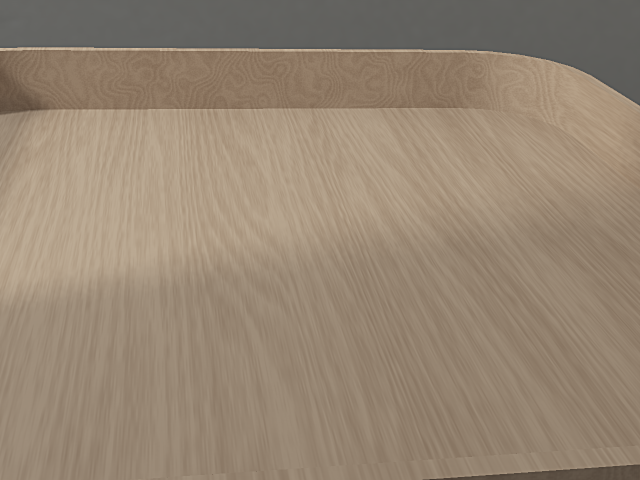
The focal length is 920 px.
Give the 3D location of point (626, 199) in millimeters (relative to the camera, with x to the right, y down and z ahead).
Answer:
(111, -15, 333)

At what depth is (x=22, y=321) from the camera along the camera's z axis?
23.6cm

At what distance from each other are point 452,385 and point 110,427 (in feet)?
0.261

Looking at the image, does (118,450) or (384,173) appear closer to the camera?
(118,450)

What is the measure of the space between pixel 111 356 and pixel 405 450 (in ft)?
0.250

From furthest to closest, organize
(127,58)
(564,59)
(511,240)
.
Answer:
(564,59)
(127,58)
(511,240)

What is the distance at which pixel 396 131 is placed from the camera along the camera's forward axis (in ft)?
1.291

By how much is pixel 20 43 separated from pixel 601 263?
0.369 meters

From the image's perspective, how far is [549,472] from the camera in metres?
0.150

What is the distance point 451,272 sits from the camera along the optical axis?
27.3cm

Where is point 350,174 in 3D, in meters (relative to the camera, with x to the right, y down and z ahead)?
(0.011, -0.025, 0.344)

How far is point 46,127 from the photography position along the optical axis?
1.241 feet

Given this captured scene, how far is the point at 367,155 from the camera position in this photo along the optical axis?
1.194 feet

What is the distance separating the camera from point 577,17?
0.663 metres

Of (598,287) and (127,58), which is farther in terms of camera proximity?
(127,58)

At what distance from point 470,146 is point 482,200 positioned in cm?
5.9

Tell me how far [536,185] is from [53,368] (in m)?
0.197

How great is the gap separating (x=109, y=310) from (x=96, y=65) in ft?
0.601

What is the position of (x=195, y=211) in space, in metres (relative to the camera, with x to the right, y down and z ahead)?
(-0.042, -0.009, 0.306)

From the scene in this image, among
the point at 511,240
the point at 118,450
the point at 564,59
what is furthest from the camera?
the point at 564,59

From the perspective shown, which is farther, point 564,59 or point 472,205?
point 564,59

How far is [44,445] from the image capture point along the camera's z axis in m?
0.191

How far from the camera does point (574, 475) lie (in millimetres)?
151
